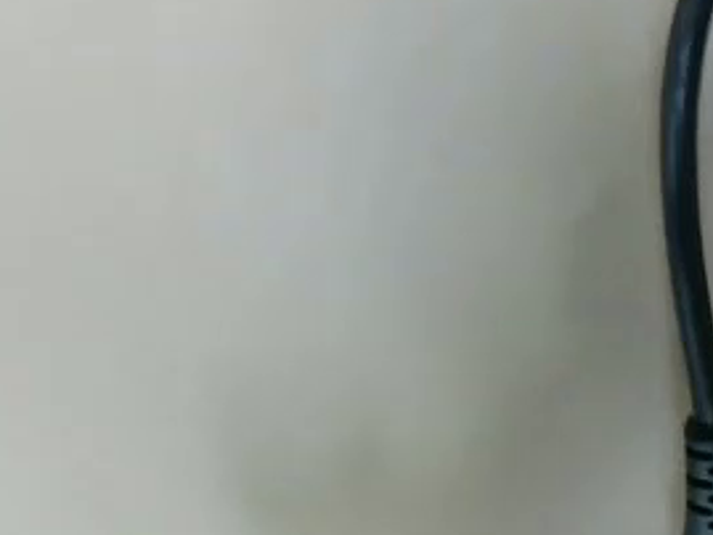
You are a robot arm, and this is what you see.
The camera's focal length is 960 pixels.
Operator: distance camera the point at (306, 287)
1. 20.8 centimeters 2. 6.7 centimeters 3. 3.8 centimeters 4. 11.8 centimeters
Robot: 1. 20.8 centimeters
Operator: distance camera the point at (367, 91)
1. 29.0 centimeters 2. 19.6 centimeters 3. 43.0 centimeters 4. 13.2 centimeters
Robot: 2. 19.6 centimeters
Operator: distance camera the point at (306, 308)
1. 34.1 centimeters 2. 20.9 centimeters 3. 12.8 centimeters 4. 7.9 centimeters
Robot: 2. 20.9 centimeters
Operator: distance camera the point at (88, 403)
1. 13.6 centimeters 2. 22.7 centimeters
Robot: 2. 22.7 centimeters
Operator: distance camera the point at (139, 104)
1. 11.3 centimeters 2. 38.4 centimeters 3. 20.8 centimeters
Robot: 3. 20.8 centimeters
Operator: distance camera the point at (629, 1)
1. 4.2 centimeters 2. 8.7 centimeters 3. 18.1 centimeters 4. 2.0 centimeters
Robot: 3. 18.1 centimeters
